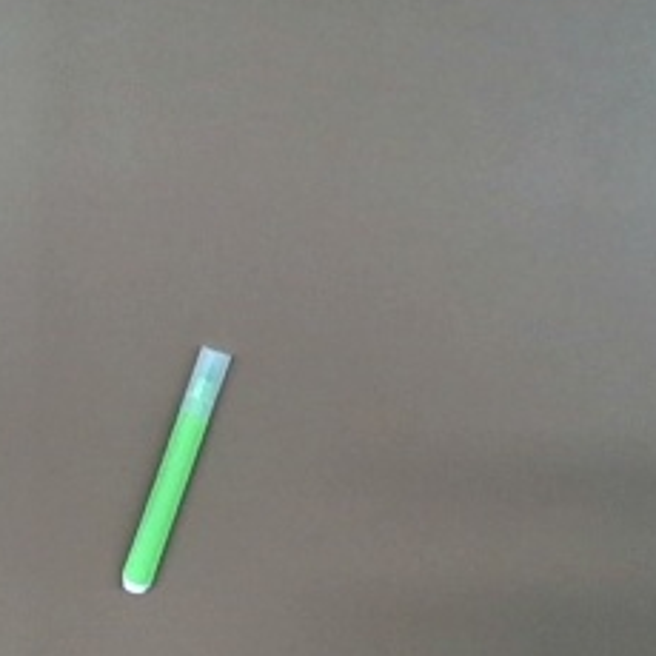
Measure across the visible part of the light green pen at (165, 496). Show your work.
Actual size ~ 13.1 cm
Edges: (132, 592), (216, 353)
Size in the image = sqrt((216 - 132)**2 + (592 - 353)**2) = 253 px
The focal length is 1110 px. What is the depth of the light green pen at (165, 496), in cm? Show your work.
Depth = focal length * actual size / size in the image = 1110 * 13.1 / 253 = 57.5 cm
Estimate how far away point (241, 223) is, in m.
0.55
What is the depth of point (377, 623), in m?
0.58
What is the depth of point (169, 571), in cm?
58.0
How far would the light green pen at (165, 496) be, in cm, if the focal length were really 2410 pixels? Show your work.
Depth = focal length * actual size / size in the image = 2410 * 13.1 / 253 = 124.8 cm
